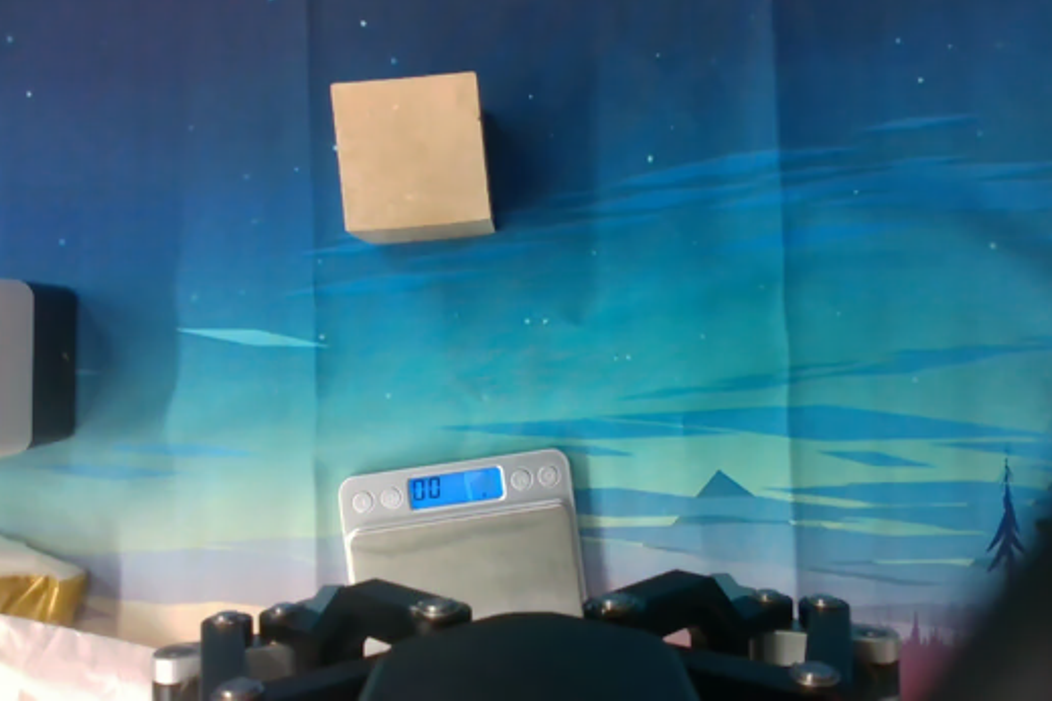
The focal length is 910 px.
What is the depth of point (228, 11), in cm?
42.5
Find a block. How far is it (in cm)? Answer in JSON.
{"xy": [416, 157], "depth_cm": 36.9}
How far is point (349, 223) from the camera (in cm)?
37.0
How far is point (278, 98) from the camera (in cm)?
42.5
